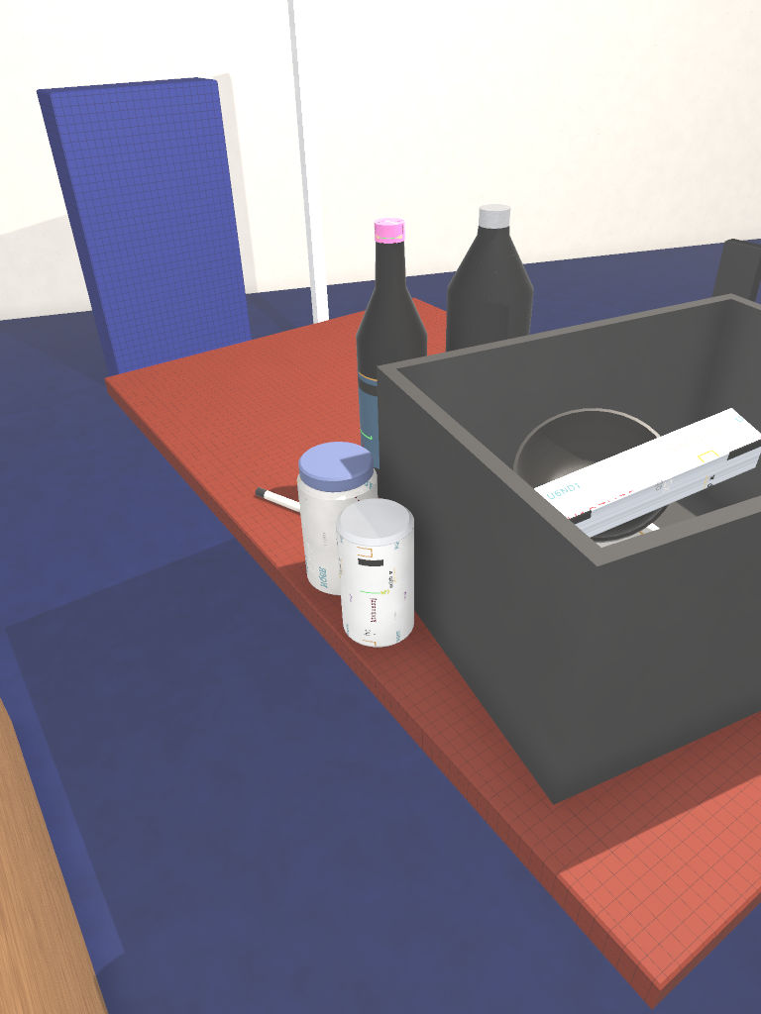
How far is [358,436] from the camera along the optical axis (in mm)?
977

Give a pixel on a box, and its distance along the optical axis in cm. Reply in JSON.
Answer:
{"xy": [655, 472], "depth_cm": 56.4}

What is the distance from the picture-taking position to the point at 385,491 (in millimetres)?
684

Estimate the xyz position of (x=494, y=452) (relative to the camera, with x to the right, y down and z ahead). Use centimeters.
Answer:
(11.2, -5.4, 71.6)

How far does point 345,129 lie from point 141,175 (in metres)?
1.214

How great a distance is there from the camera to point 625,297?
10.477 feet

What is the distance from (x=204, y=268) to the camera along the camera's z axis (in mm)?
2454

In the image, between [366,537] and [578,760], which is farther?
[366,537]

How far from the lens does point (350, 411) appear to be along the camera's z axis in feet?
3.402

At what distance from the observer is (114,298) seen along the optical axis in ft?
7.649

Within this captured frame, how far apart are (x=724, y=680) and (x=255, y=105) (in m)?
3.093

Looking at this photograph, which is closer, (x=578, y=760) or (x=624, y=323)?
(x=578, y=760)

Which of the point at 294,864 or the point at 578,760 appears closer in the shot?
the point at 578,760

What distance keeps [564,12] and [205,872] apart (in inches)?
135.41

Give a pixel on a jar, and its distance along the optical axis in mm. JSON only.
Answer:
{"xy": [325, 498], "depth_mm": 644}

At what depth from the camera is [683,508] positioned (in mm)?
815

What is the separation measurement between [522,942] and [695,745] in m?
0.629

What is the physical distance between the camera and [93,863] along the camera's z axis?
1.132 meters

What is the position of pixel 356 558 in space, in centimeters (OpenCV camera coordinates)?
(-2.0, 4.3, 59.8)
